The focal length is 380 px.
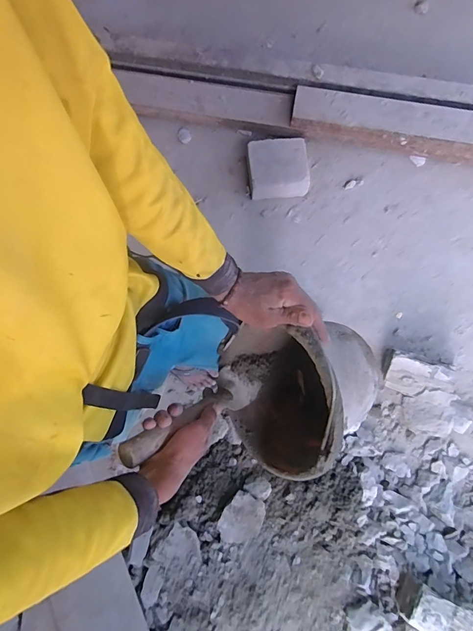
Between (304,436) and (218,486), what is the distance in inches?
25.25

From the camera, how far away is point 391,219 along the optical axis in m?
1.361

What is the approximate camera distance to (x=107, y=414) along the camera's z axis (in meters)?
0.462

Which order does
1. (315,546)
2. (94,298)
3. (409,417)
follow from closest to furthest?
(94,298)
(315,546)
(409,417)

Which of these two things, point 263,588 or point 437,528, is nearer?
point 263,588

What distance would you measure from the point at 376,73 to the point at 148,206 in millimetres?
1304

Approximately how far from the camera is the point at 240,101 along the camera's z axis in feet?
4.380

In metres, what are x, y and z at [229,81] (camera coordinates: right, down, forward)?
(-0.023, -0.823, 1.345)

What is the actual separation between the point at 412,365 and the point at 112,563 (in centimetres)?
105.5

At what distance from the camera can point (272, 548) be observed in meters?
1.090

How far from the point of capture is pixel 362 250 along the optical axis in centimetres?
136.8

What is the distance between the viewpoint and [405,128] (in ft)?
4.144

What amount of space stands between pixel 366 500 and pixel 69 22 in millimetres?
1303

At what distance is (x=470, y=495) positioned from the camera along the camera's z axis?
124.8cm

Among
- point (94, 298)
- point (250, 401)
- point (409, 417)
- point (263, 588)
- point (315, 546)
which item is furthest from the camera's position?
point (409, 417)

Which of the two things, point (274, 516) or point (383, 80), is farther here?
point (383, 80)

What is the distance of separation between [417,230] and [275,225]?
498 millimetres

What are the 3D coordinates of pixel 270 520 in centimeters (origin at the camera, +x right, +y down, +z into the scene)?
(9.8, 59.9, 111.8)

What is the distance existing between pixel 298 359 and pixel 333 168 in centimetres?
95.8

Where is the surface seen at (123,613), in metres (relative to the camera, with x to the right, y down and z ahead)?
(-0.297, 0.785, 1.009)

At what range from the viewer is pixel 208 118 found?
53.22 inches

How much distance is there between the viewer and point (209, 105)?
4.400ft
